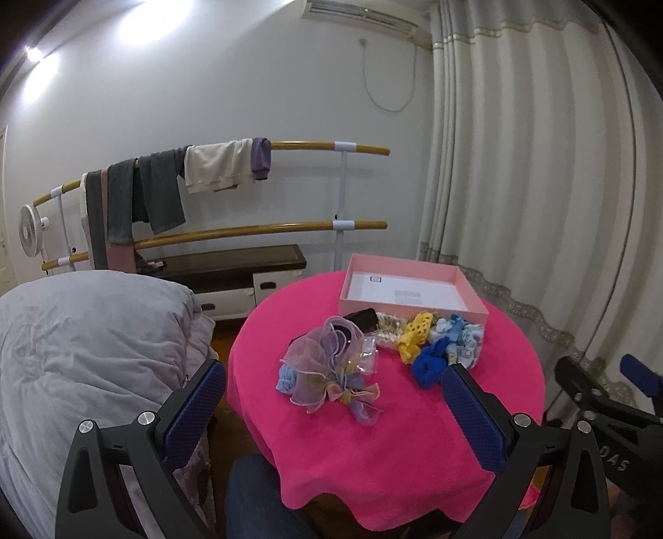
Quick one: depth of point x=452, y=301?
It's 534 millimetres away.
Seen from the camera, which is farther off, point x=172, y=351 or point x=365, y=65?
point x=365, y=65
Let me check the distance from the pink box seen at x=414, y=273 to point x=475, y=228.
943 millimetres
